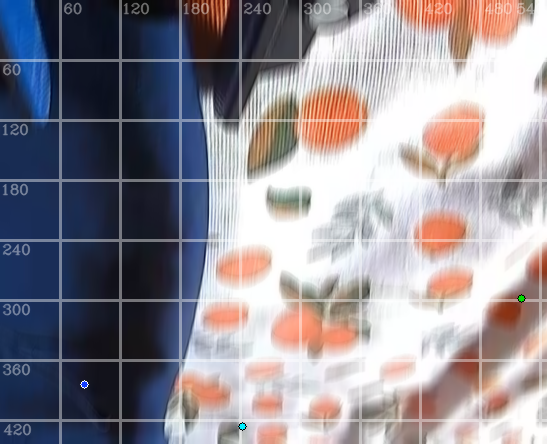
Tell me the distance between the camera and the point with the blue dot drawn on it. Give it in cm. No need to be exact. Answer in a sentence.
The estimated depth of the point with the blue dot drawn on it from the camera is 25 centimeters.
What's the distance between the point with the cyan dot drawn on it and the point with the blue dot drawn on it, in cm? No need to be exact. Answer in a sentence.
Measured point to point, the point with the cyan dot drawn on it and the point with the blue dot drawn on it are 12 centimeters apart.
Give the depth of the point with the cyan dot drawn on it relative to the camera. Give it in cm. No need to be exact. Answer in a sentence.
The range from the camera to the point with the cyan dot drawn on it is 32 centimeters.
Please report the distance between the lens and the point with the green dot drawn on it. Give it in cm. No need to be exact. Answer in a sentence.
Relative to the camera, the point with the green dot drawn on it sits at a depth of 23 centimeters.
